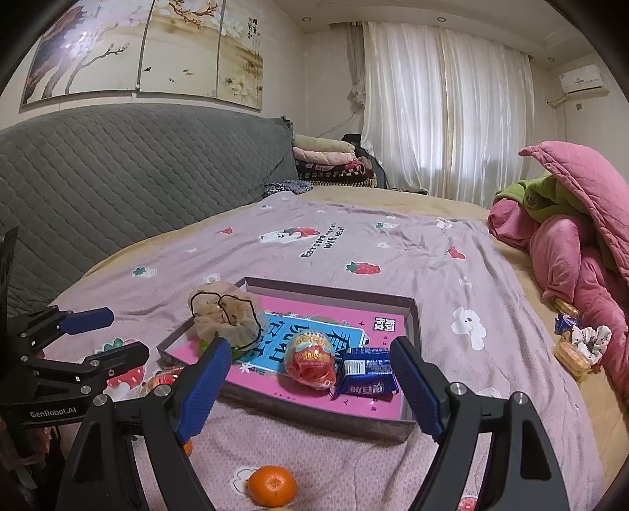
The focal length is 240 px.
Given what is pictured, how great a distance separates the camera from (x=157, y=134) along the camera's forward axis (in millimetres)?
687

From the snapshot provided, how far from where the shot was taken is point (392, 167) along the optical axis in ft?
7.902

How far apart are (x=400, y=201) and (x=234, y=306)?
1224 millimetres

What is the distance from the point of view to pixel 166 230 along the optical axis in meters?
0.802

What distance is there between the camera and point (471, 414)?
0.056 m

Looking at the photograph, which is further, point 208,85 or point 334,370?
point 208,85

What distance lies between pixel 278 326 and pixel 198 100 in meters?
1.448

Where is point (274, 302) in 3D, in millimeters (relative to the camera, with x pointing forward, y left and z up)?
(408, 65, -48)

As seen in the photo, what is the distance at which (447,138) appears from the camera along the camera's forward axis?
2040 mm

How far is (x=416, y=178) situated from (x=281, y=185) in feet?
5.718

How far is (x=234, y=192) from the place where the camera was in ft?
3.858

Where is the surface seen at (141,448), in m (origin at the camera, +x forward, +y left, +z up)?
(0.146, 0.171, -0.174)

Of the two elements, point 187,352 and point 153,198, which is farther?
point 153,198

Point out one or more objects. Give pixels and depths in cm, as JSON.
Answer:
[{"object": "blue snack packet", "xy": [368, 377], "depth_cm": 22.1}]

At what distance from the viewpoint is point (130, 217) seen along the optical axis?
64.4cm

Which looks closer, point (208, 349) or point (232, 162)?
point (208, 349)

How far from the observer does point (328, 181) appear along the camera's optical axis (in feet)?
6.262

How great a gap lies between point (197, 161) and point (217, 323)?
950 millimetres
